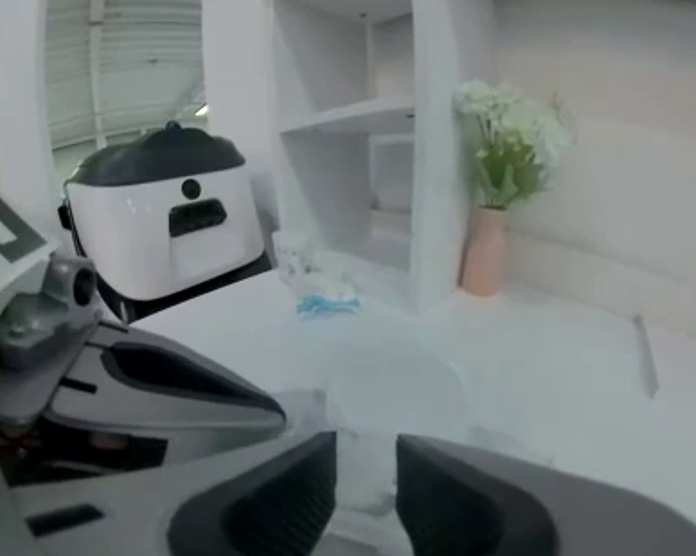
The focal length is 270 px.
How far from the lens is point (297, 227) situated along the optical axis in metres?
0.490

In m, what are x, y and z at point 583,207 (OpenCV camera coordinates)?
(0.351, -0.115, 0.323)

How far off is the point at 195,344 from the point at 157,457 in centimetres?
25.1

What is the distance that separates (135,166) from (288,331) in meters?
0.572

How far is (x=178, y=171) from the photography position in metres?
0.606

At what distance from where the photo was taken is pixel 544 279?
0.384 metres

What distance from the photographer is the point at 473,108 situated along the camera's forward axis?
253mm

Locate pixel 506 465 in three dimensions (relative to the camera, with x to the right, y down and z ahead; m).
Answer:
(0.049, 0.058, 0.064)

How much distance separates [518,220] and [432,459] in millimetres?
446

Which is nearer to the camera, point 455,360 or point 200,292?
point 455,360

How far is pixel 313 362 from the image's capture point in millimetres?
265

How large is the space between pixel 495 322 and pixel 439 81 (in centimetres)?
28.7

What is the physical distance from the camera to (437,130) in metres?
0.265

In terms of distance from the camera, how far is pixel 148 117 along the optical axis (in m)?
3.568

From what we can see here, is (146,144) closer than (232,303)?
No

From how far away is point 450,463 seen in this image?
7.0 cm

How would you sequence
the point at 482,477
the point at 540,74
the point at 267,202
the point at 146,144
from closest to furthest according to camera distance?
the point at 482,477 < the point at 540,74 < the point at 146,144 < the point at 267,202

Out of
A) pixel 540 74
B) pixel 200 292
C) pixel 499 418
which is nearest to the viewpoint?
pixel 499 418

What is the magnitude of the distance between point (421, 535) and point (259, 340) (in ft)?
0.874

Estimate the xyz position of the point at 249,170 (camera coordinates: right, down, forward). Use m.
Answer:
(-0.376, -0.412, 0.986)

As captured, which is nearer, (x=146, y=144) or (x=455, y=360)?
(x=455, y=360)

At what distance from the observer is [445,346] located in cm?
27.7

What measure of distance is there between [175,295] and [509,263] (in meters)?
0.776
